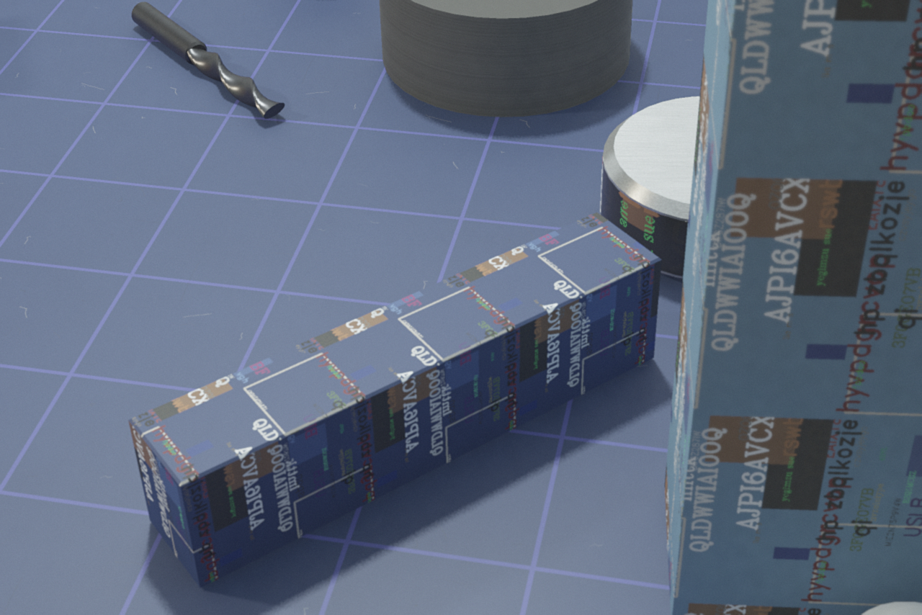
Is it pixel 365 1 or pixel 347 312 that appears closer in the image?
pixel 347 312

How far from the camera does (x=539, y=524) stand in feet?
1.561

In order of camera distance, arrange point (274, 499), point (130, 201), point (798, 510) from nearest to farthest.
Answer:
1. point (798, 510)
2. point (274, 499)
3. point (130, 201)

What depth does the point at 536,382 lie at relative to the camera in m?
0.503

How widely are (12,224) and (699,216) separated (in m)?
0.327

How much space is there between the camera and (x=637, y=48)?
0.708 metres

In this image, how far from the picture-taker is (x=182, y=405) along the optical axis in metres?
0.456

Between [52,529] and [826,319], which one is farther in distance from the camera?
[52,529]

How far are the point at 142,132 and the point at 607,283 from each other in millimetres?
255

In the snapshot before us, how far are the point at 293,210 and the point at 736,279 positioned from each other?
284mm

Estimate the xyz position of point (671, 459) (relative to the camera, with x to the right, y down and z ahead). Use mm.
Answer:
(64, 46, 459)

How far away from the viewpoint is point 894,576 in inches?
16.66

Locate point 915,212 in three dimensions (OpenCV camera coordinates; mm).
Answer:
(104, -22, 347)

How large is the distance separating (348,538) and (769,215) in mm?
187

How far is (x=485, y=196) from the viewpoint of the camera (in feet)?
2.023

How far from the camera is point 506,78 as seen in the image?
0.651 meters

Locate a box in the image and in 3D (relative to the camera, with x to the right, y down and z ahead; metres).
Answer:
(393,394), at (-0.021, 0.027, 0.464)

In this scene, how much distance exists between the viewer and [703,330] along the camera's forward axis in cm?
37.3
